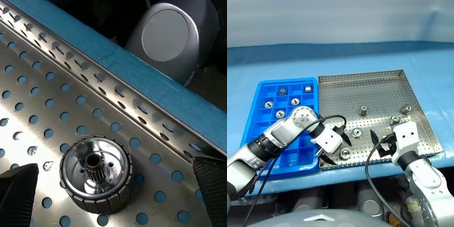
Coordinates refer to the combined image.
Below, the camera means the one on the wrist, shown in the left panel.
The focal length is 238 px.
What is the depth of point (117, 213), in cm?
13.8
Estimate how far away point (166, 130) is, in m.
0.13
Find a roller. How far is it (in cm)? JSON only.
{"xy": [96, 173], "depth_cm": 11.6}
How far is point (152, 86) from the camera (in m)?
0.13
